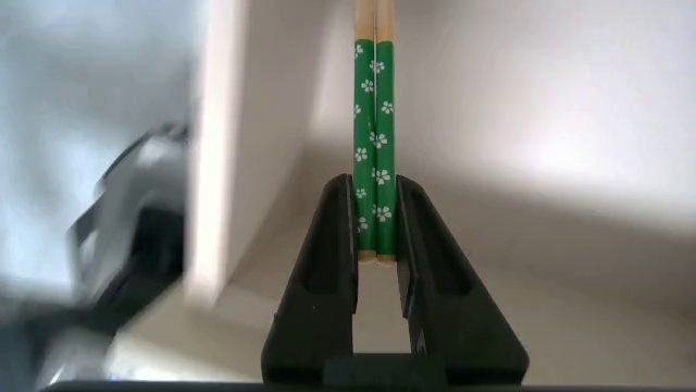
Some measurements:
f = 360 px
- Work out which of the spot at column 218, row 134 and the spot at column 678, row 199 is closer to the camera.
- the spot at column 218, row 134
- Of the spot at column 66, row 174 and the spot at column 109, row 121, which one is farther from the camera?
- the spot at column 66, row 174
- Say how far the spot at column 218, row 134 is from the spot at column 422, row 138. No need to be exact.
- 18 cm
- Depth reading at the spot at column 518, row 152? No need to be exact.
- 29 cm
- Of the spot at column 241, row 70 and the spot at column 422, row 138, is the latter farther from the camera? Write 1 for yes and 0 for no.
- 1
